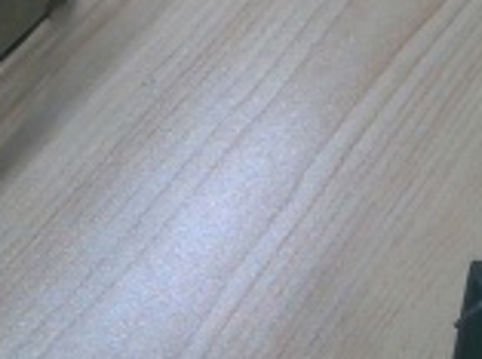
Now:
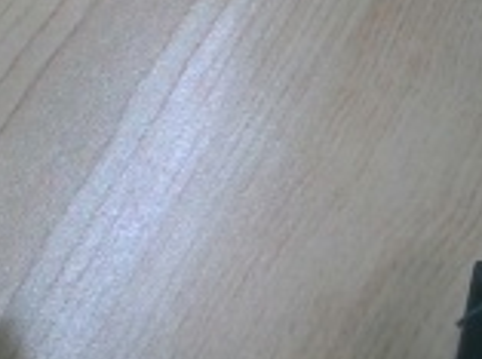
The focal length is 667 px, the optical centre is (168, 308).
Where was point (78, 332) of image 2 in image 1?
[259, 340]
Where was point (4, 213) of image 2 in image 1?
[204, 242]
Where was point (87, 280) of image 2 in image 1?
[268, 301]
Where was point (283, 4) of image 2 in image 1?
[432, 106]
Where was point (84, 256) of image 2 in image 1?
[266, 282]
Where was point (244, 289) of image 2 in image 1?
[393, 322]
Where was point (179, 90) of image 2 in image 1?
[347, 163]
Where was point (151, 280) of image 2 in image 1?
[320, 307]
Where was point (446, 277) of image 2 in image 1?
out of view
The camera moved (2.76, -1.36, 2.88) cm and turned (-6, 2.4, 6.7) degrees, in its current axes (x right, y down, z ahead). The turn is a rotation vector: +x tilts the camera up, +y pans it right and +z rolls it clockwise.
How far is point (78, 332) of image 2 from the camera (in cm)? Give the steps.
In image 1: (259, 340)
Lens distortion: small
With the camera's turn undone = (259, 340) rotated by (6, -2.4, -6.7) degrees = (230, 261)
Shift in x = 230 - 78 = 152 px
Pixels from centre = 230 - 168 = 62 px
Depth = (focal length * move right - pixels from centre * move ahead) / shift = (667 * 2.76 - 62 * 2.88) / 152 = (1840.92 - 178.56) / 152 = 1662.36 / 152 = 10.9 cm
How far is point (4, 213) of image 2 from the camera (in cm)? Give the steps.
In image 1: (204, 242)
Lens distortion: small
With the camera's turn undone = (204, 242) rotated by (6, -2.4, -6.7) degrees = (164, 169)
Shift in x = 164 - 4 = 160 px
Pixels from centre = 164 - 168 = -4 px
Depth = (focal length * move right - pixels from centre * move ahead) / shift = (667 * 2.76 - (-4) * 2.88) / 160 = (1840.92 - (-11.52)) / 160 = 1852.44 / 160 = 11.6 cm
